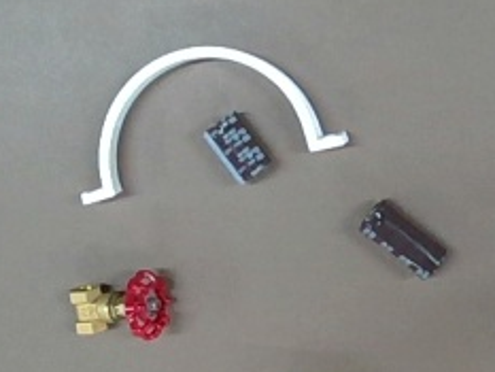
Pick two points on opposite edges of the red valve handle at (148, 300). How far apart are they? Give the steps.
Physical span ≈ 5.0 cm
Edges: (148, 271), (148, 339)
Span in the image = 339 - 271 = 68 px
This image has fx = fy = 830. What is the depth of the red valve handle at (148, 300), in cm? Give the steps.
Distance from the camera = focal length * physical span / span in the image = 830 * 5.0 / 68 = 61.0 cm
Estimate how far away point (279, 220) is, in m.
0.625
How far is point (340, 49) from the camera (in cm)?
59.9
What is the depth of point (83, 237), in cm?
63.5
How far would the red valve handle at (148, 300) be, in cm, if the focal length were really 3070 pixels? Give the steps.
Distance from the camera = focal length * physical span / span in the image = 3070 * 5.0 / 68 = 225.7 cm
